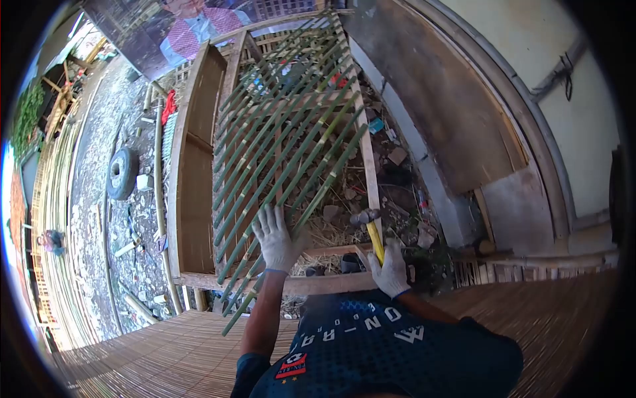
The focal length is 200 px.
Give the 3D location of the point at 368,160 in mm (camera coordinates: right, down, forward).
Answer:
(157, -104, 585)

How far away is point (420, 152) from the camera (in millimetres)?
1186

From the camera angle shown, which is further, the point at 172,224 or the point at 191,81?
the point at 191,81

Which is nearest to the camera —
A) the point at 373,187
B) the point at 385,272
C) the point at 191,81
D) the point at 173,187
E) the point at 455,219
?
the point at 385,272

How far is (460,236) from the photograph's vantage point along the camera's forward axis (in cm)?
99.8

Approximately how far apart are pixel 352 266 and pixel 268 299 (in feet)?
3.265

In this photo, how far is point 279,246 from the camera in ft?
1.723

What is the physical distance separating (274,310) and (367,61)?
1.647 meters

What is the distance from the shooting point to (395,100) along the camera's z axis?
3.996 feet

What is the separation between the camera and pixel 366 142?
1.941ft

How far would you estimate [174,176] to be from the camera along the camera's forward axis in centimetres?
65.8

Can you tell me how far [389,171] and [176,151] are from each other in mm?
1308

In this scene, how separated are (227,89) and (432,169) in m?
1.208

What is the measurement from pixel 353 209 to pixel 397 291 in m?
0.918

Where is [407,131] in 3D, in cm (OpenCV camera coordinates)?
(63.2, -43.9, 124.2)

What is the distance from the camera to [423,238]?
3.833 ft

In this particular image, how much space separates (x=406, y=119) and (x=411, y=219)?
2.197 feet

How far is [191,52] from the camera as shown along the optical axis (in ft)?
3.976

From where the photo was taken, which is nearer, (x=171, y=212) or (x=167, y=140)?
(x=171, y=212)

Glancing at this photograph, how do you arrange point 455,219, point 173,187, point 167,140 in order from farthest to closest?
point 167,140, point 455,219, point 173,187

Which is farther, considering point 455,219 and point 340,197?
point 340,197

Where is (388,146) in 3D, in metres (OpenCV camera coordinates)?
(0.538, -0.365, 1.400)

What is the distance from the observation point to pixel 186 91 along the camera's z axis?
71.1 centimetres
